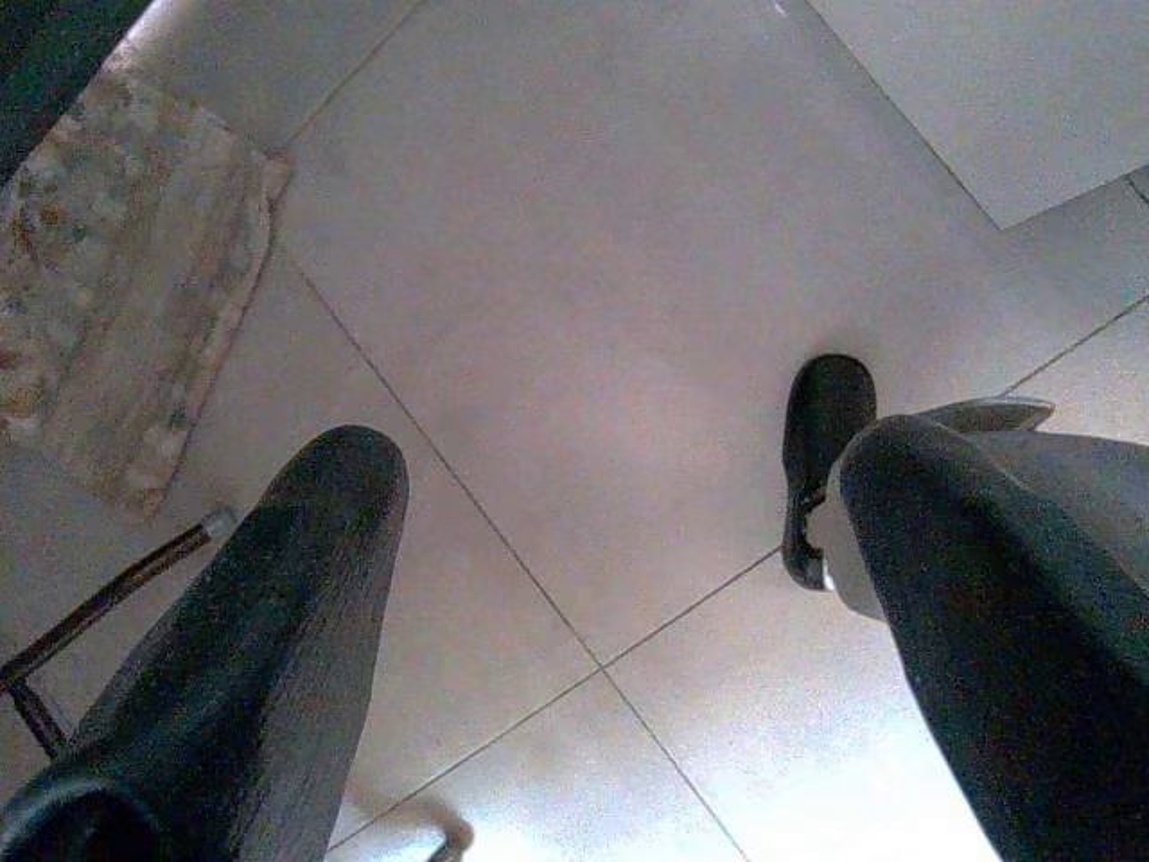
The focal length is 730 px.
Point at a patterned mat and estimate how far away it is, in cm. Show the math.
Location: (126, 288)
Opposite edges: (40, 447), (185, 101)
Size in the image = sqrt((185 - 40)^2 + (447 - 101)^2) = 375 px
Real size ≈ 34.3 cm
Depth = focal length * real size / size in the image = 730 * 34.3 / 375 = 66.8 cm
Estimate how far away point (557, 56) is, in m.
0.591
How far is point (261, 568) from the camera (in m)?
0.067
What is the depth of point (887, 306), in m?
0.569
